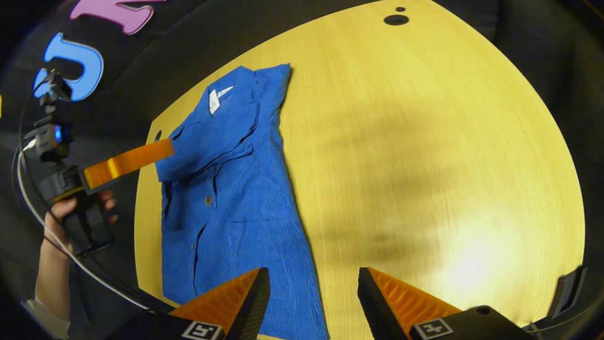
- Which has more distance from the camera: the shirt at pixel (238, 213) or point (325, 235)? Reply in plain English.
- The shirt at pixel (238, 213) is deeper.
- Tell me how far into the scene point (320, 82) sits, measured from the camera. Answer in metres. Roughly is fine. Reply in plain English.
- Estimated at 0.37 metres.
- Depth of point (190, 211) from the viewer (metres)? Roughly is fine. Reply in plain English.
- 0.42 metres or so.
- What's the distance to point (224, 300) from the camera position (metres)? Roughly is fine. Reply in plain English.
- Close to 0.09 metres.
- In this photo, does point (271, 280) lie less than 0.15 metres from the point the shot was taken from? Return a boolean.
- False
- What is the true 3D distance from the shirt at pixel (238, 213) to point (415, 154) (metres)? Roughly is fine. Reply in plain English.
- Close to 0.28 metres.
